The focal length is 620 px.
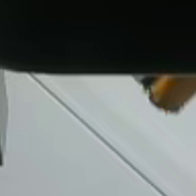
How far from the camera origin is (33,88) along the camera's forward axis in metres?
1.34

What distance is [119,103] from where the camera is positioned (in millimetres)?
1519

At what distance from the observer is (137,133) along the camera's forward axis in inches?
57.75

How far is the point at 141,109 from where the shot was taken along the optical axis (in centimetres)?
148.6

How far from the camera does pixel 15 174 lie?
1.33m

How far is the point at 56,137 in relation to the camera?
1291 mm

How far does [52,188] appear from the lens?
1278 mm

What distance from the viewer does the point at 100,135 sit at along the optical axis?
1.25 metres

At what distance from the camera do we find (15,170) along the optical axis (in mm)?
1329
